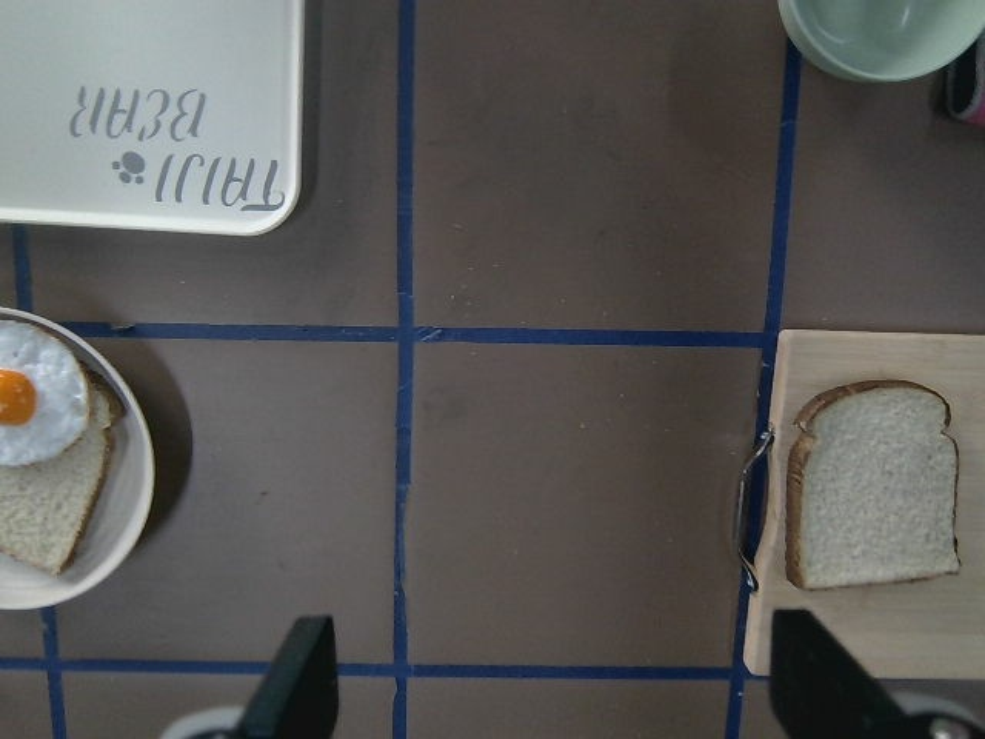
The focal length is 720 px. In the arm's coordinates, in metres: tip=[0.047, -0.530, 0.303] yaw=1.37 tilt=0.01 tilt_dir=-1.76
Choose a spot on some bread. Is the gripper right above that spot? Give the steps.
Bread: pixel (873, 454)
Spot straight below the gripper: (521, 405)
Error right in the picture ≈ 0.220 m
Error up in the picture ≈ -0.032 m
Picture right, in the arm's axes = (cos(yaw), sin(yaw)) = (cos(1.37), sin(1.37)) = (0.199, 0.980)
Picture up, in the arm's axes = (-sin(yaw), cos(yaw)) = (-0.980, 0.199)
Move = error right · picture right + error up · picture up = 0.220 · (0.199, 0.980) + (-0.032) · (-0.980, 0.199) = (0.075, 0.209) m
Target = tip + move = (0.047, -0.530) + (0.075, 0.209) = (0.122, -0.321) m
Distance to move = √(0.075² + 0.209²) = 0.222 m
Lined up (within 0.02 m)? 0.222 ≥ 0.02, so no
